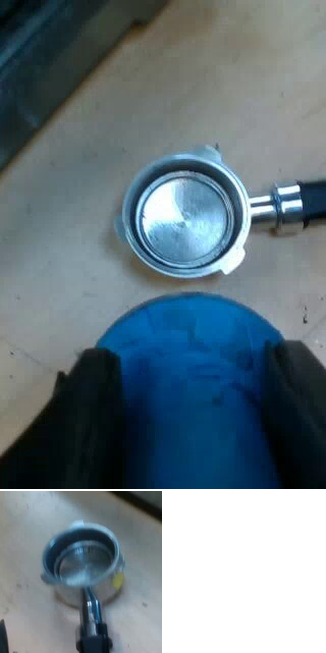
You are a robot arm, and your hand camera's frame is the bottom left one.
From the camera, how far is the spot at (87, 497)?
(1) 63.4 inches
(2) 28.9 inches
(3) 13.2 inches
3
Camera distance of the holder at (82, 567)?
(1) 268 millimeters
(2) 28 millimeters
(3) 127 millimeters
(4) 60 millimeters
1
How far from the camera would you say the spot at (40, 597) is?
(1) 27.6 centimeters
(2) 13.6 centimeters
1
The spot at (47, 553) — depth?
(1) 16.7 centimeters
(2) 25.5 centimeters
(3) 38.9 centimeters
2
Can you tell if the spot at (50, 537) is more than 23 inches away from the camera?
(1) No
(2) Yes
1
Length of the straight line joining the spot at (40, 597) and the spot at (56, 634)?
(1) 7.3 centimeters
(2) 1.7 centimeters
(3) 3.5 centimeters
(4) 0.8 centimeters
3
